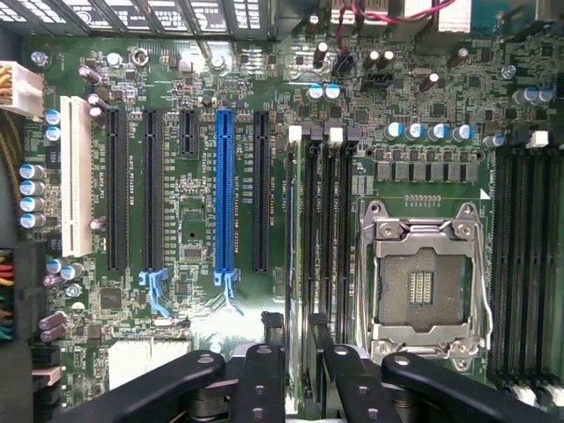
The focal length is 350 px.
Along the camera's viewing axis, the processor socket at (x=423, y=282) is 20.6 cm out.
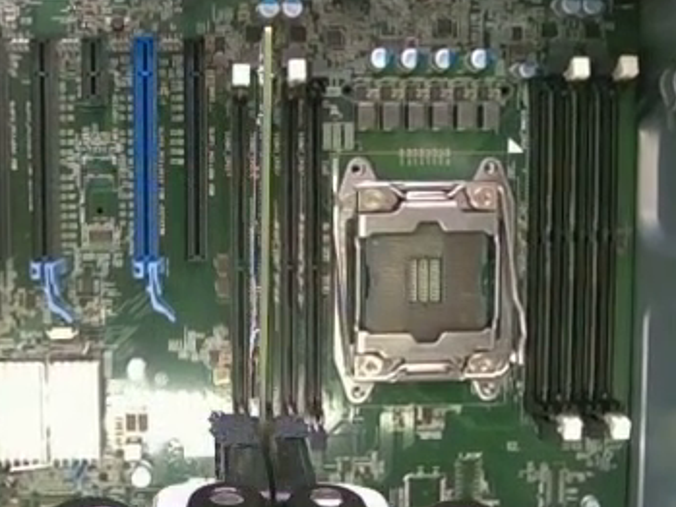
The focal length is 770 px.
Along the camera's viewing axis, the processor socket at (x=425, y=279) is 32.9 cm out.
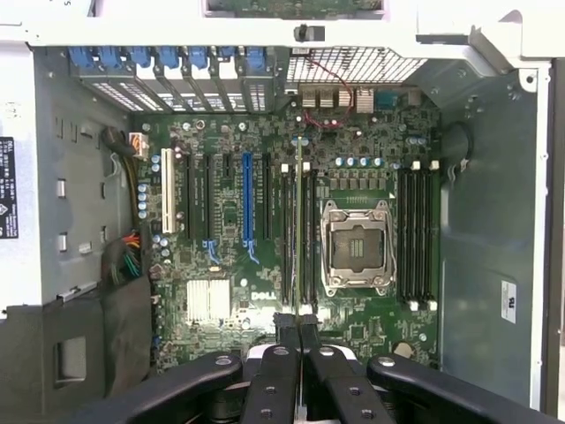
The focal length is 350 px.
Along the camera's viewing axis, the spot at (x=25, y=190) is 21.8 cm out.
